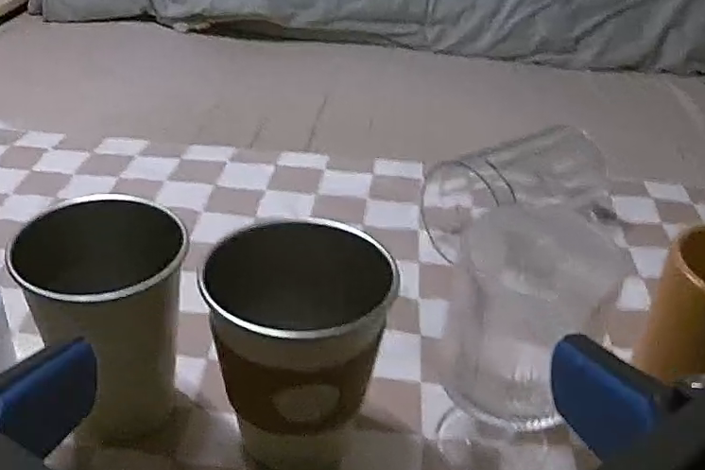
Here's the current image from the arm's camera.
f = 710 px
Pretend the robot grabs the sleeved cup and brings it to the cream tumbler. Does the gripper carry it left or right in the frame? Left.
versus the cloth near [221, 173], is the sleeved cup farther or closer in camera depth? Closer.
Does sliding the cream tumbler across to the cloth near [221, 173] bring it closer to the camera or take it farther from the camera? Farther.
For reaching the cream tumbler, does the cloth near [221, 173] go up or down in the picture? Down.
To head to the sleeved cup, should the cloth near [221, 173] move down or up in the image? Down.
